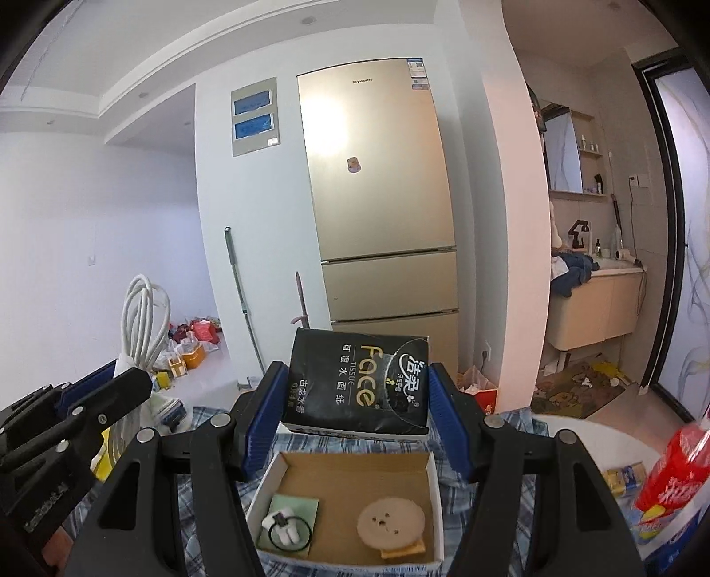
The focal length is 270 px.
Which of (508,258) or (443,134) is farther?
(443,134)

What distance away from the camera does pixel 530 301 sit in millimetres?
1066

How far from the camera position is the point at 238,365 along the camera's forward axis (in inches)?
73.46

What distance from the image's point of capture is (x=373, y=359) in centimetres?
11.6

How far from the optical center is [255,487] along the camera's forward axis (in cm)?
34.0

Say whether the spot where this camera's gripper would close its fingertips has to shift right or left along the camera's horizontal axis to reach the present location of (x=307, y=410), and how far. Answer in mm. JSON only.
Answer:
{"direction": "left", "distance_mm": 20}

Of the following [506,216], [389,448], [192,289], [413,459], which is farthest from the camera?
[192,289]

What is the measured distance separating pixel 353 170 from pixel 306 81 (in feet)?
1.51

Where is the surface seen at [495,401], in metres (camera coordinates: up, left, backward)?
(-0.541, -0.725, -1.194)

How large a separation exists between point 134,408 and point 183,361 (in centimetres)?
273.0

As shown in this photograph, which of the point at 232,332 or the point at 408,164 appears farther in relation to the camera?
the point at 232,332

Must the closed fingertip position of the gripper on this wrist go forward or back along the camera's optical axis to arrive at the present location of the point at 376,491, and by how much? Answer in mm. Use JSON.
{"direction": "forward", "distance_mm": 196}

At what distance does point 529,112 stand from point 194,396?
2849mm

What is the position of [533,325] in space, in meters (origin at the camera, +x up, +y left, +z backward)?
(-0.138, -0.857, -1.093)

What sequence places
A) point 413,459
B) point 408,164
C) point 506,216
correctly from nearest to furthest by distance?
point 413,459
point 408,164
point 506,216

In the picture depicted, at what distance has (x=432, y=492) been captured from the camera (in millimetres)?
293

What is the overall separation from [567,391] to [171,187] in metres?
4.35

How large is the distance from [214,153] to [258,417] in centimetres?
191.7

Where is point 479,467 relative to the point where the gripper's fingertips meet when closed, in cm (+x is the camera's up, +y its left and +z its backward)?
(-1.0, -3.3, 7.2)

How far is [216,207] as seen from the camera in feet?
5.12

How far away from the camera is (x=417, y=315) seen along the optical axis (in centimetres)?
106.7

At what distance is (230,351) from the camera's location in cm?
183.9

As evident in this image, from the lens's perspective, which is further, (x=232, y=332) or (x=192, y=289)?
(x=192, y=289)

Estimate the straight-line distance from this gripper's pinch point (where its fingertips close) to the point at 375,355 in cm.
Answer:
1.9

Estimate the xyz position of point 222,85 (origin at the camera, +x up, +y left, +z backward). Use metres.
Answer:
(1.467, 0.912, -1.305)

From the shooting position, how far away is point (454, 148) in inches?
52.26

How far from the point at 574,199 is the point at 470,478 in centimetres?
192.8
